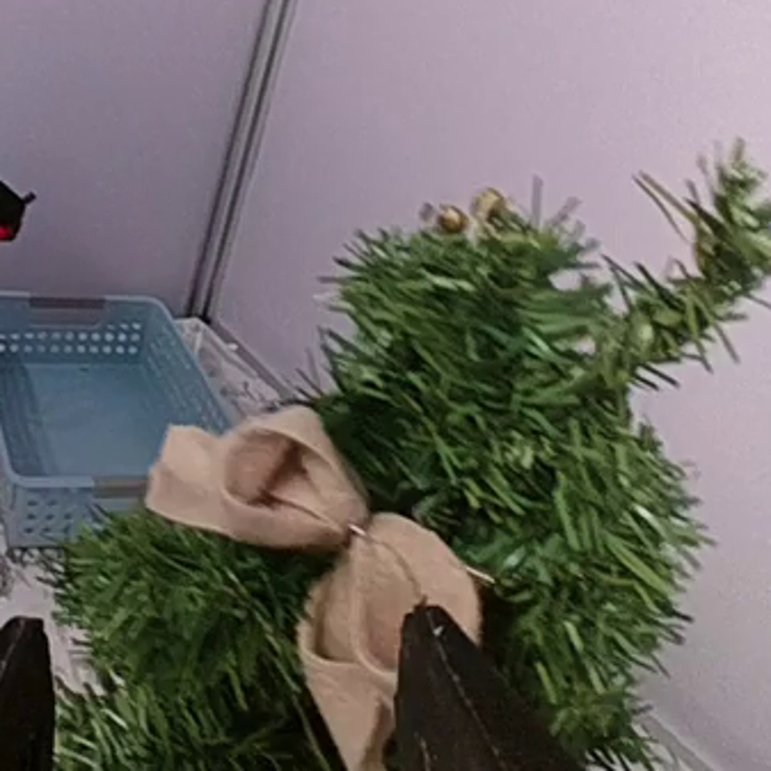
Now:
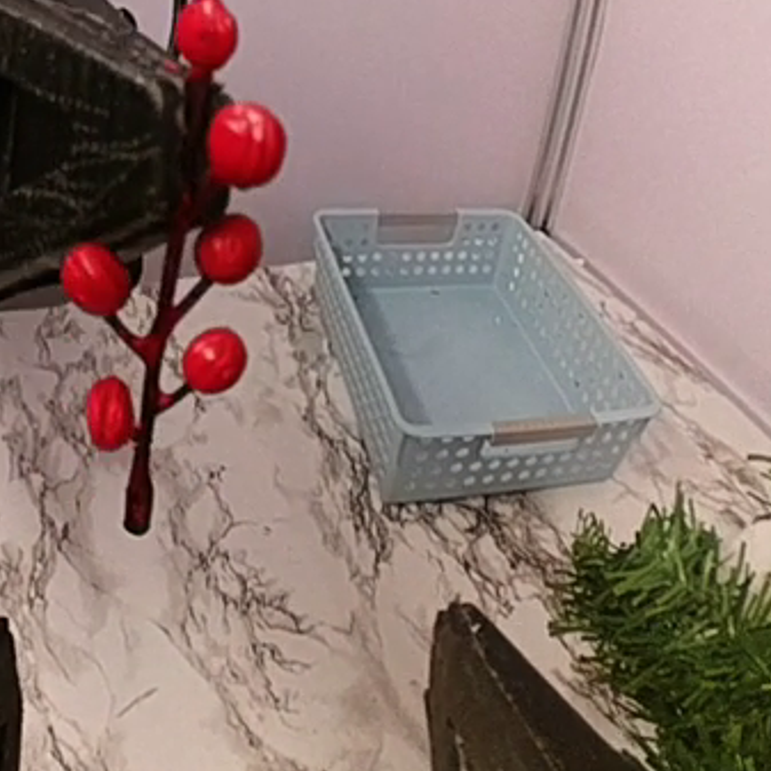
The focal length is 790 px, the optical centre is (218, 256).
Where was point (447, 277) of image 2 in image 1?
[95, 356]
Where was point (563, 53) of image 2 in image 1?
[226, 156]
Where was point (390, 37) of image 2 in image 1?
[56, 137]
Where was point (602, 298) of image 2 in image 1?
[246, 379]
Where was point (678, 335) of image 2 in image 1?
hidden
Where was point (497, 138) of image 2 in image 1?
[159, 232]
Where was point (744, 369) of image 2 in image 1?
hidden
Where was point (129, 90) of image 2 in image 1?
moved
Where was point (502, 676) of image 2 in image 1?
on the gripper
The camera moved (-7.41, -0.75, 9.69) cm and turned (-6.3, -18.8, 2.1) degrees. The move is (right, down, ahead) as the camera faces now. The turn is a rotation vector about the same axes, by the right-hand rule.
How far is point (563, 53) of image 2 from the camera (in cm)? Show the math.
In image 1: (226, 156)
Lens distortion: too large to triangulate
Estimated depth ≈ 83.4 cm
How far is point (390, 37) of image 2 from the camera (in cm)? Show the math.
In image 1: (56, 137)
Lens distortion: too large to triangulate
Estimated depth ≈ 75.8 cm
